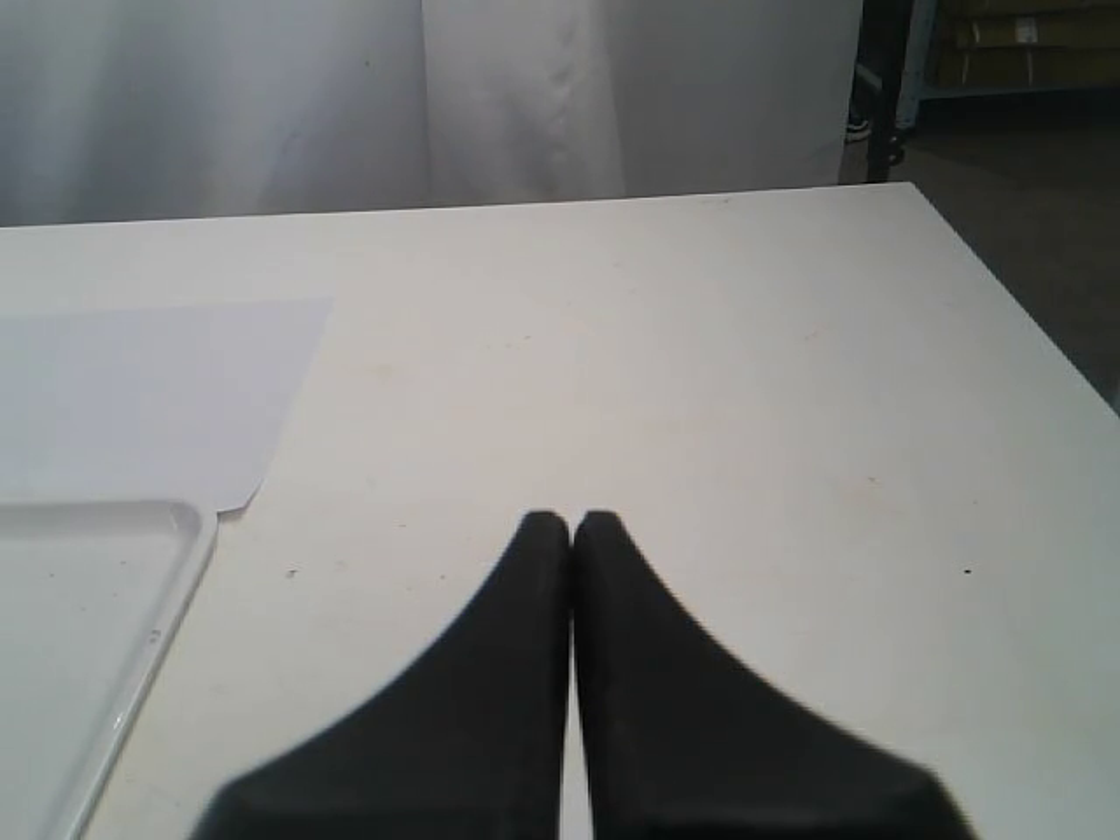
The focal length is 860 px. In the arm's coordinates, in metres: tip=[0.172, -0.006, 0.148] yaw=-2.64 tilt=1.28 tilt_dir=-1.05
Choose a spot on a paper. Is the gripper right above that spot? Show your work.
Paper: at (149, 399)
Spot straight below the gripper: below the image
Gap right in the image ~ -0.231 m
Gap up in the image ~ 0.300 m
Image right, in the arm's axes = (cos(yaw), sin(yaw)) = (cos(-2.64), sin(-2.64)) = (-0.877, -0.481)
Image up, in the arm's axes = (-sin(yaw), cos(yaw)) = (0.481, -0.877)
Move = gap right * image right + gap up * image up = -0.231 * (-0.877, -0.481) + 0.300 * (0.481, -0.877) = (0.347, -0.152) m
Goal = tip + move = (0.172, -0.006) + (0.347, -0.152) = (0.519, -0.158) m
Length of the move = sqrt(0.347**2 + (-0.152)**2) = 0.379 m
Lined up (within 0.02 m)? 0.379 >= 0.02, so no
